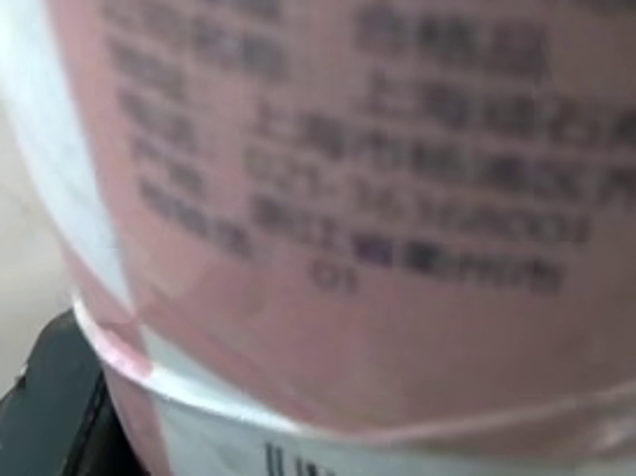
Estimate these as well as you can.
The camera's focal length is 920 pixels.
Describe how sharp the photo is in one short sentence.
The photo is blurry, so most of the small print is hard to read.
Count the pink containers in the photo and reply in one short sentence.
There is one pink container.
Let me know whether the spot at (511, 121) is farther from the camera than 8 cm. Answer yes or no.
no
With pixel (407, 63) as zero, what's the depth of pixel (52, 391)? Reply in plain English.
Roughly 3.1 cm farther from the camera.
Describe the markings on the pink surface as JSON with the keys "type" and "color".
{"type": "printed text with Chinese characters and numbers", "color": "dark"}
How far would I have to move to get from the spot at (511, 121) to pixel (523, 184) in a straight line? Reply in plain English.
I get 0.4 cm.
